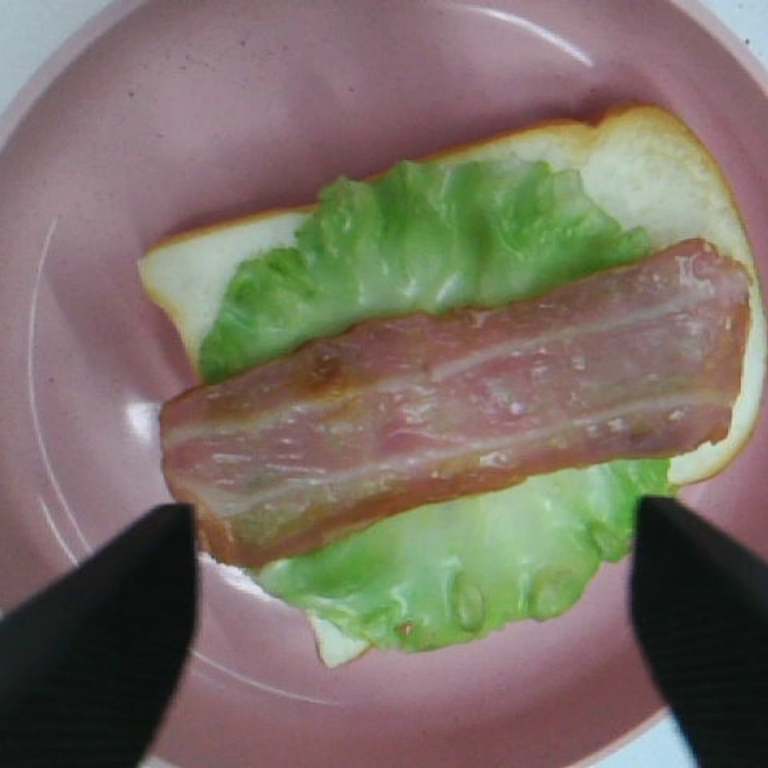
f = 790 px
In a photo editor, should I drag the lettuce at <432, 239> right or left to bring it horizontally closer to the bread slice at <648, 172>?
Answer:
right
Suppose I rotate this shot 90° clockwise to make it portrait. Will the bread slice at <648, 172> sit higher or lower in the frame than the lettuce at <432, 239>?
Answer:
lower
